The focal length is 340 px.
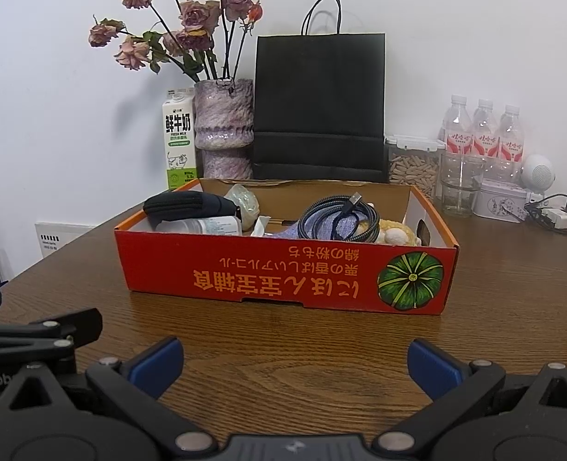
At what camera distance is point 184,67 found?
63.5 cm

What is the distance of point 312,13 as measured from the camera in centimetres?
64.6

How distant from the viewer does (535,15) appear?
493 mm

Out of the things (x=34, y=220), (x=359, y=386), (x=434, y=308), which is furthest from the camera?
(x=34, y=220)

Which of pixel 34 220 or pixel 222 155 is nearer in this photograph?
pixel 222 155

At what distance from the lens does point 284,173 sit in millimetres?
670

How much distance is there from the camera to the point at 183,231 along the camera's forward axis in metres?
0.359

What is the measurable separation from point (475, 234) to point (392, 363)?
345mm

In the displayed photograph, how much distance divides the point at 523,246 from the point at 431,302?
0.948ft

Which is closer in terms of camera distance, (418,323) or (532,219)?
(418,323)

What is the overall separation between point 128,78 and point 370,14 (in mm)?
637

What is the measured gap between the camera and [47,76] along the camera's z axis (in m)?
0.883

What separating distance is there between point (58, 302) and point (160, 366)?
11.78 inches

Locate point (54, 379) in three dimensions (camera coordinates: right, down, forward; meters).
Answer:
(-0.059, 0.036, 0.067)

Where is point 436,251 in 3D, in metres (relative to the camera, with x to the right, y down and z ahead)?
(0.127, 0.016, 0.266)

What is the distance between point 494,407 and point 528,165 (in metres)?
0.703

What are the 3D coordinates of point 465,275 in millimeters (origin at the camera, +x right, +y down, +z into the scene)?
(213, 50, 361)

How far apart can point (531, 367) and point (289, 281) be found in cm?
22.6

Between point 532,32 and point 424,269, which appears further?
point 532,32

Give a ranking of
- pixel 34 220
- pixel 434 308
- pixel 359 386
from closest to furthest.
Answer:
pixel 359 386 < pixel 434 308 < pixel 34 220

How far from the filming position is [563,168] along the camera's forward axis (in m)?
0.590

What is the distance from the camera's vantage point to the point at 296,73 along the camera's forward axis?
1.985 ft

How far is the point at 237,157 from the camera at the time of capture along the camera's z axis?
708mm
